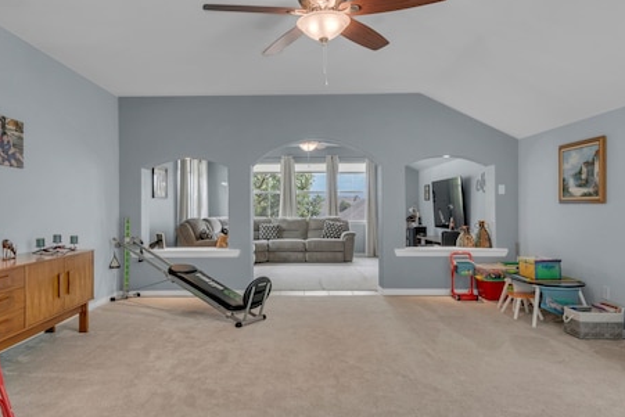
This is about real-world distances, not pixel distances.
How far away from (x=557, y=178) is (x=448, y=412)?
11.6ft

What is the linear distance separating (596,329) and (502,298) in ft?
3.93

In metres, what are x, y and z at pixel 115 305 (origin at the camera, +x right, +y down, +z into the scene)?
(-2.46, 1.21, 5.17)

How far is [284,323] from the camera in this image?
445cm

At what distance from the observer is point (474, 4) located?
3329mm

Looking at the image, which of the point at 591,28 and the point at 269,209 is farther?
the point at 269,209

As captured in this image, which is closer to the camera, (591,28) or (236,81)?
(591,28)

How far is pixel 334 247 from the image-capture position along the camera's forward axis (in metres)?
9.28

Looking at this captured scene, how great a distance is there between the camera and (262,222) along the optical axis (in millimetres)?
9965

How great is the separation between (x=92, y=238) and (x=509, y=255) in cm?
542

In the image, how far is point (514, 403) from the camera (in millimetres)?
2658

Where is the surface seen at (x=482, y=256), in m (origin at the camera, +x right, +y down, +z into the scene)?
(2.33, 0.67, 5.90)

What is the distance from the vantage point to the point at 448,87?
5210 millimetres

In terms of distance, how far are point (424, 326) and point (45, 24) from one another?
4.49 m

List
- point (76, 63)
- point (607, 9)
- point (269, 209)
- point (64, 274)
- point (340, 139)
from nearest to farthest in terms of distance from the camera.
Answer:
1. point (607, 9)
2. point (64, 274)
3. point (76, 63)
4. point (340, 139)
5. point (269, 209)

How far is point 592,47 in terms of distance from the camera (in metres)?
3.42

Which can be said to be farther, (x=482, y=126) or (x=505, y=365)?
(x=482, y=126)

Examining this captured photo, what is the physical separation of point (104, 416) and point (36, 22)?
318 cm

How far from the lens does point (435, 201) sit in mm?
9033

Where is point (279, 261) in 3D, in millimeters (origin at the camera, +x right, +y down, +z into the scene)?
(-748, 1166, 9291)

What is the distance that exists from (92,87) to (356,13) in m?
3.71

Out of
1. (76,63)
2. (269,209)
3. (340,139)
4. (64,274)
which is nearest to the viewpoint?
(64,274)

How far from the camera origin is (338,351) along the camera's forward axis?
3.59 metres
